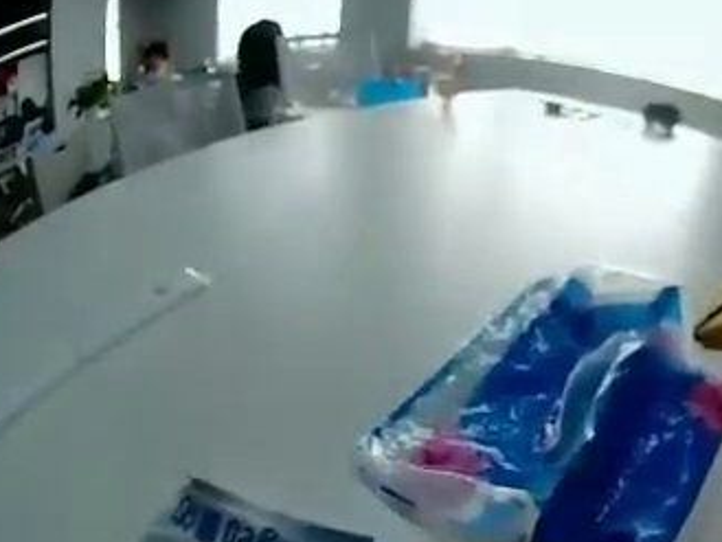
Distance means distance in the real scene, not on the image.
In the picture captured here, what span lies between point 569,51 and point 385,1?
3.898ft

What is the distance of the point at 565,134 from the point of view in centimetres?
89.5

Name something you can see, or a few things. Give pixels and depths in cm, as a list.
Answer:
- crinkly blue plastic packet (554, 411): 13.6 cm
- white tabletop (262, 273): 40.5 cm

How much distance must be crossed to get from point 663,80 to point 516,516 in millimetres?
2156

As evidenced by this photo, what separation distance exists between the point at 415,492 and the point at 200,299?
298 millimetres

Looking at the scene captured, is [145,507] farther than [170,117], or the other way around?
[170,117]

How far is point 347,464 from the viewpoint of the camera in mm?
217

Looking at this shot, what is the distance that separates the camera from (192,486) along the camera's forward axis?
0.632 feet

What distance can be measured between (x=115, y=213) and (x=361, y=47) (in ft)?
4.871

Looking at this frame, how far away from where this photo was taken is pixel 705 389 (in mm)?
135

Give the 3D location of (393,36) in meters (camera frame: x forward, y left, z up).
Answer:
(2.539, -0.098, 1.398)

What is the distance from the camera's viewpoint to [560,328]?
170 mm

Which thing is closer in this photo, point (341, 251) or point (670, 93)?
point (341, 251)

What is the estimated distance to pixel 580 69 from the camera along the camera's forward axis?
6.153 feet

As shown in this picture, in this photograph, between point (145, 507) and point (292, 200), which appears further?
point (292, 200)

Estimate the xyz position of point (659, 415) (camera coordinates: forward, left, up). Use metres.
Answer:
(0.130, -0.101, -0.049)

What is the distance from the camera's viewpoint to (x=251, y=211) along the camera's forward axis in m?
0.549

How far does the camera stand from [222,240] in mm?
481
